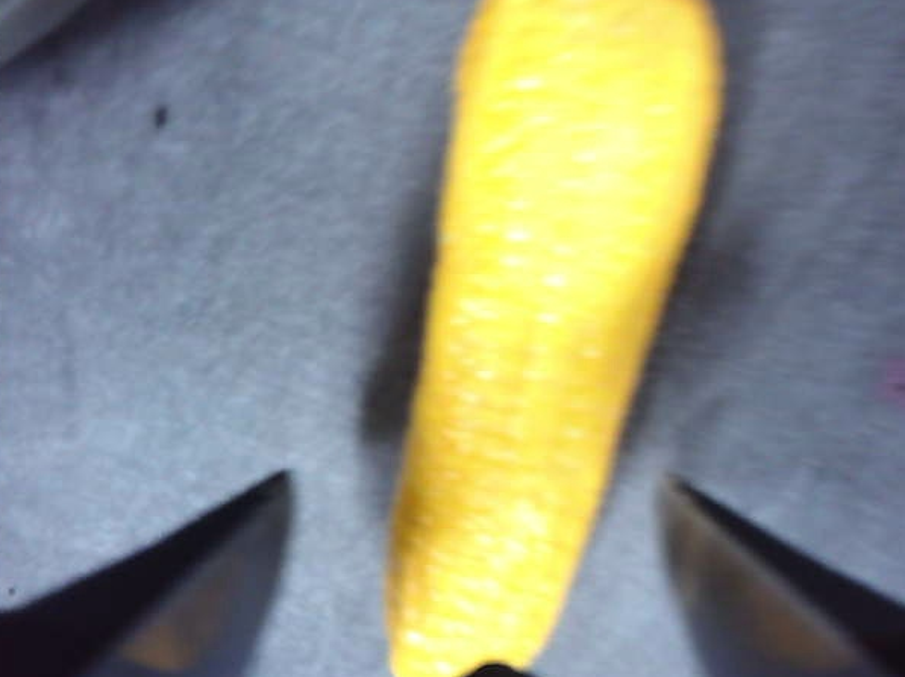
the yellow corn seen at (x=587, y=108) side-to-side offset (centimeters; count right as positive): 1.5
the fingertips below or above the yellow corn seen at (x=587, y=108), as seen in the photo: below
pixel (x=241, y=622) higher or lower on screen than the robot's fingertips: lower
